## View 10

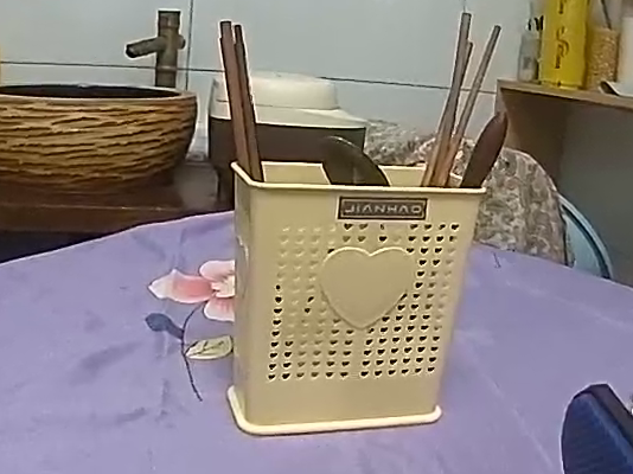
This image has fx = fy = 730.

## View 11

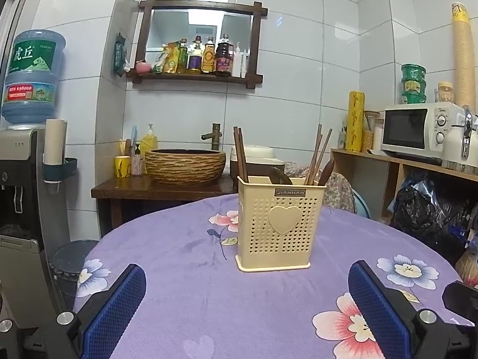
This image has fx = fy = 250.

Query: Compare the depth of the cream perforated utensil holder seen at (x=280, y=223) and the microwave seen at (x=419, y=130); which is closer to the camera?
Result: the cream perforated utensil holder
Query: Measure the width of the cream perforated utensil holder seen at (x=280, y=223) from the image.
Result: 13.6 cm
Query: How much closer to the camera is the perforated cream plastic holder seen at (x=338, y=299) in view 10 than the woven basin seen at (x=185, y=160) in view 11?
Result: 58.6 cm
